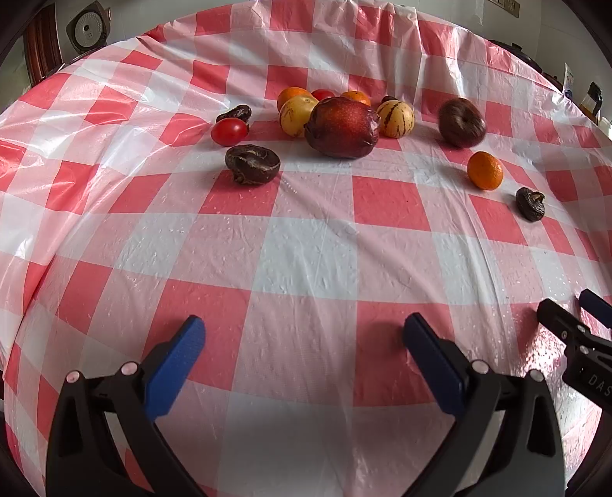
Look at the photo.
what is distance of the surface at (301, 427) to the camera
1) 186 millimeters
2) 39 millimeters
3) 85 millimeters
4) 18 millimeters
3
Looking at this photo, what's the depth of the surface at (251, 99)?
1) 278 millimeters
2) 609 millimeters
3) 1334 millimeters
1
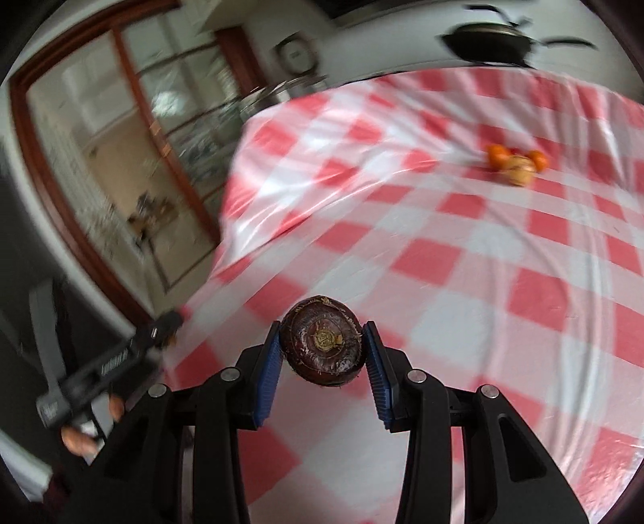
what is distance of the surface at (387, 167) to the camera
1) 625 millimeters
2) 370 millimeters
2
Looking at this photo, what's the depth of the surface at (458, 261)?
1) 203 millimeters
2) 342 millimeters
1
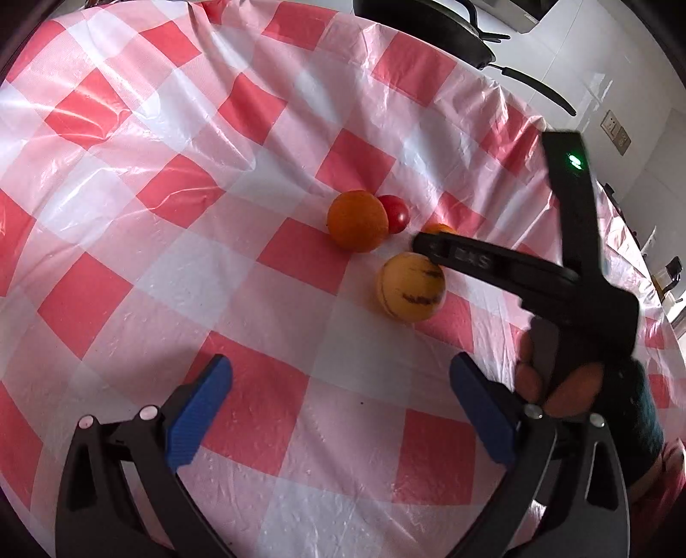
what is distance of the surface at (563, 326) to the camera
1) 85 millimeters
2) 59 millimeters
1
Looking at this photo, what's the depth of the surface at (523, 216)?
1) 45 millimeters
2) 21 millimeters
3) 215 millimeters
4) 99 millimeters
3
